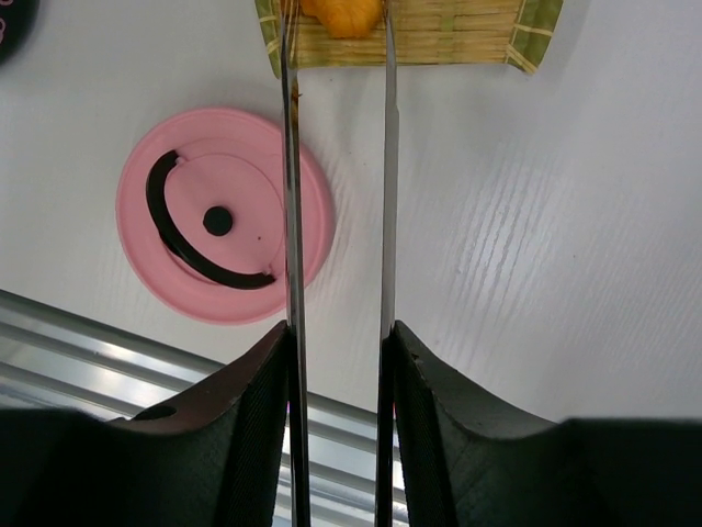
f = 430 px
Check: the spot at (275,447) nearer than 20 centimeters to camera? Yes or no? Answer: Yes
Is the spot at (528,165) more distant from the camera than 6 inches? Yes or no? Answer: Yes
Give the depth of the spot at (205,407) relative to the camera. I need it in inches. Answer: About 2.9 inches from the camera.
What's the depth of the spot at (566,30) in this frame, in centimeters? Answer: The camera is 21.6 centimeters from the spot at (566,30).
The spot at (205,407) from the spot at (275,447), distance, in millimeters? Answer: About 31 millimeters, straight-line.
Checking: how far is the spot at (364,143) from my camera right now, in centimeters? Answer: Maybe 24.0 centimeters.
